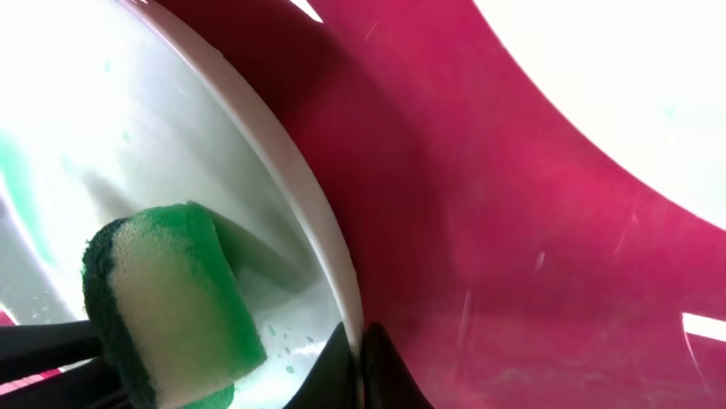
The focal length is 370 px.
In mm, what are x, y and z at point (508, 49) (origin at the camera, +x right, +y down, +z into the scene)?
(28, -29, 69)

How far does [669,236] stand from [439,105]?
52 mm

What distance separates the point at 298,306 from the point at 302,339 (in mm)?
13

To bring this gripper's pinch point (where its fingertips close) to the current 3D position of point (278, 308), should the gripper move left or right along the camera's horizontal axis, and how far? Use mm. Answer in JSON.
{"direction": "left", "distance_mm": 24}

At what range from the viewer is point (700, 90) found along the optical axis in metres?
0.061

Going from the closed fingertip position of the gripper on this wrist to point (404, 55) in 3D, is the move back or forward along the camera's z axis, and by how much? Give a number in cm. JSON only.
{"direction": "back", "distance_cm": 1.9}

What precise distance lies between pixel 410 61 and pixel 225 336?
7.8cm

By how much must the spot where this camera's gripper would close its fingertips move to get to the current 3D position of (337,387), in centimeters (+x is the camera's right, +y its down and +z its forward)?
(-0.4, -0.4, -3.3)

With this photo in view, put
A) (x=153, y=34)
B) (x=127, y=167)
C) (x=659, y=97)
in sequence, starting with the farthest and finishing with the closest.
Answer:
(x=127, y=167)
(x=153, y=34)
(x=659, y=97)

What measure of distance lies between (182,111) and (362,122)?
0.151 feet

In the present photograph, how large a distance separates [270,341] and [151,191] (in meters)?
0.059

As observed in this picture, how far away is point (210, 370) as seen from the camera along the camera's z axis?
0.293 ft

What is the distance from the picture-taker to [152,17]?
85 mm

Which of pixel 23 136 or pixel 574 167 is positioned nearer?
pixel 574 167

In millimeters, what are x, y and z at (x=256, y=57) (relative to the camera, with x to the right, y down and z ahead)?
(-25, -35, 88)

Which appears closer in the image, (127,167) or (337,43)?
(337,43)

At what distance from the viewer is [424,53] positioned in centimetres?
7.4

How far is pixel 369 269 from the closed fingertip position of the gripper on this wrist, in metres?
0.018

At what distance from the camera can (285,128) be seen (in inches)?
3.67

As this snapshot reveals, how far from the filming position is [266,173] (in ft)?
0.295

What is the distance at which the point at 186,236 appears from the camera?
0.092 metres

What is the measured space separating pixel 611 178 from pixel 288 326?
9.2 centimetres

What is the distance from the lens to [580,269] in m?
0.081

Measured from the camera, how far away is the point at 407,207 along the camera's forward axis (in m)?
0.090

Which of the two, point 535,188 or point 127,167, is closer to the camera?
point 535,188

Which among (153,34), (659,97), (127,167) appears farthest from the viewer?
(127,167)

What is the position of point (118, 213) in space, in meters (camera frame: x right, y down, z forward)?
(-0.080, 0.003, 0.122)
